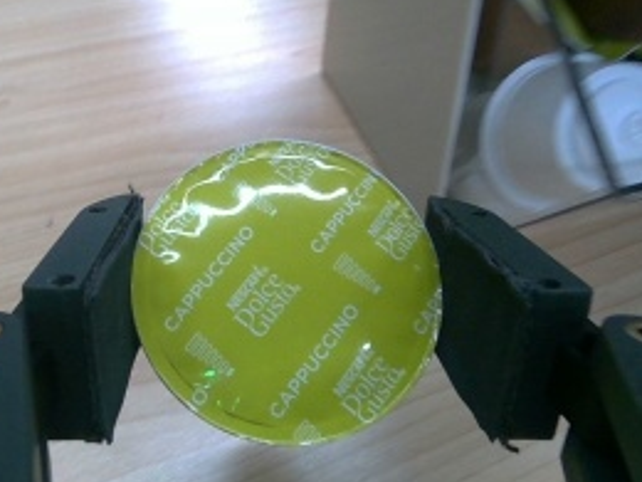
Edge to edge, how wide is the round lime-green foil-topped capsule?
~4.8 cm

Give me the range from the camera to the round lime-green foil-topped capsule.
~8.1 cm

